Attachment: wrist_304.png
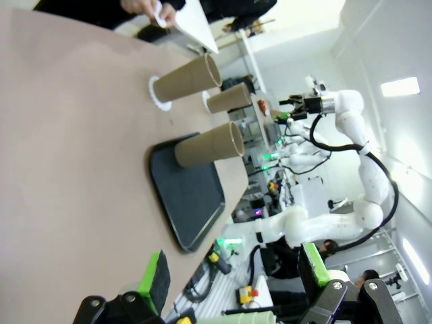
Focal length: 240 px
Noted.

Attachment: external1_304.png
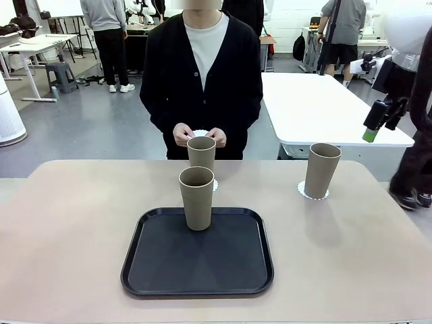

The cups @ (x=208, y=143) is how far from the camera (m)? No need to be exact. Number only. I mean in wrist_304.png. 0.57
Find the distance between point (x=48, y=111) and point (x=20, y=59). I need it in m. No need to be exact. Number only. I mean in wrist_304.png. 0.10
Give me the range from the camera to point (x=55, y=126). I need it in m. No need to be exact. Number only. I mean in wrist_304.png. 0.31
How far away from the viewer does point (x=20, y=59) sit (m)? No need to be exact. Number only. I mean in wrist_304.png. 0.25
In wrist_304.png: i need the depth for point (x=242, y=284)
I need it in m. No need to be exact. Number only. 1.18
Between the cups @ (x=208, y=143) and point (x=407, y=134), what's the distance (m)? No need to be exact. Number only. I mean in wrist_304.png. 3.44
